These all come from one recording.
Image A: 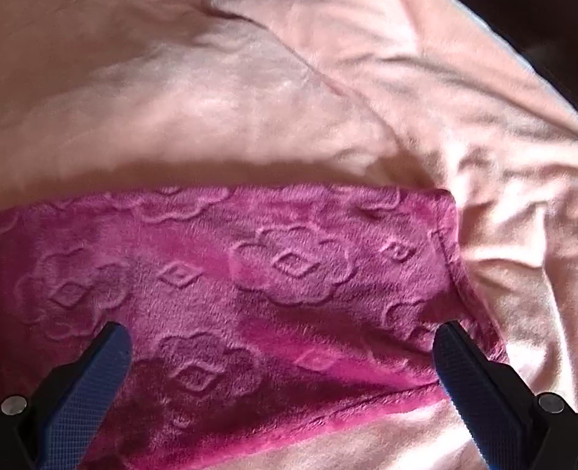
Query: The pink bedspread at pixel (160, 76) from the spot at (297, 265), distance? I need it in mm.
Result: 225
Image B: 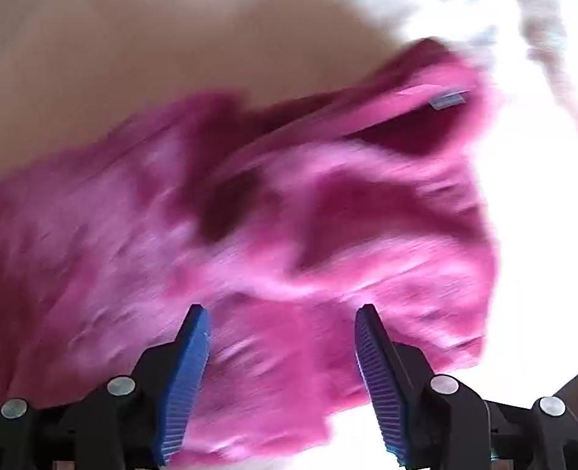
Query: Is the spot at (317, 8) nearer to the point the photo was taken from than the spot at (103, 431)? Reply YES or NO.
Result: NO
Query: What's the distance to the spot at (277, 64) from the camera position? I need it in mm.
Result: 268
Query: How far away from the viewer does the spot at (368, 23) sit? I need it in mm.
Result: 271
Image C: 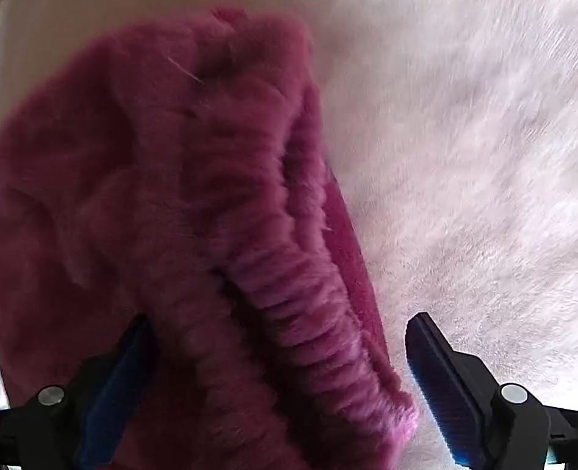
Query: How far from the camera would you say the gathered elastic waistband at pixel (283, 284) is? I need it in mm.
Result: 98
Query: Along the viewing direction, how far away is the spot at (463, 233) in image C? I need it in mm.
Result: 160
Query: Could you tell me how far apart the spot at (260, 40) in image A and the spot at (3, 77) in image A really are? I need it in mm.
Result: 325
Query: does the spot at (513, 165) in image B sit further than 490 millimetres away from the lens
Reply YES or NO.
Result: NO
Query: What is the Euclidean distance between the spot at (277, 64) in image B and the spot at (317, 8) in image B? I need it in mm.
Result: 73
